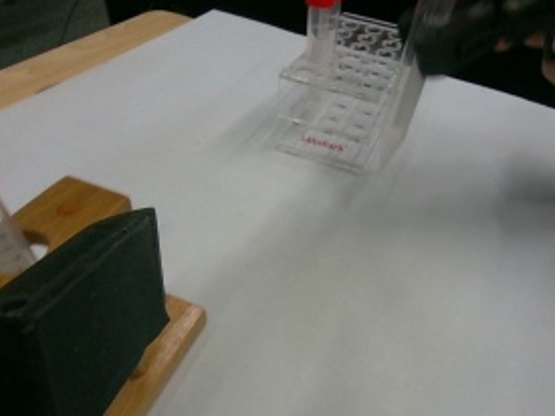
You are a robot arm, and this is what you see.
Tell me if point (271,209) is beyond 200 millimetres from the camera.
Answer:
Yes.
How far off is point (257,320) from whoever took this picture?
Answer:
262 millimetres.
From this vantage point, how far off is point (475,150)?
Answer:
402 millimetres.
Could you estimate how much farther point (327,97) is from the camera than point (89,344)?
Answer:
285 millimetres.
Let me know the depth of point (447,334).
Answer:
255 millimetres.
